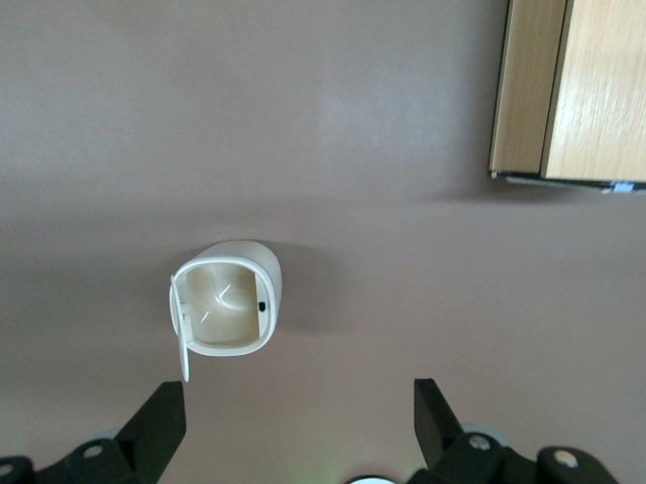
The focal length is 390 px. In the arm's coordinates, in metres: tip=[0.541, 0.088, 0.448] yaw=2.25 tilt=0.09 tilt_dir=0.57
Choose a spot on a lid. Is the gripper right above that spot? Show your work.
Lid: pixel (180, 338)
Where the gripper would land: (325, 214)
Offset right in the image ≈ -0.181 m
Offset up in the image ≈ -0.132 m
Image right, in the arm's axes = (cos(yaw), sin(yaw)) = (cos(2.25), sin(2.25)) = (-0.628, 0.778)
Image up, in the arm's axes = (-sin(yaw), cos(yaw)) = (-0.778, -0.628)
Move = offset right × image right + offset up × image up = -0.181 × (-0.628, 0.778) + (-0.132) × (-0.778, -0.628) = (0.216, -0.058) m
New position = tip + move = (0.541, 0.088) + (0.216, -0.058) = (0.757, 0.030) m
Distance to move = √(0.216² + (-0.058)²) = 0.224 m
Lined up (within 0.02 m)? 0.224 ≥ 0.02, so no
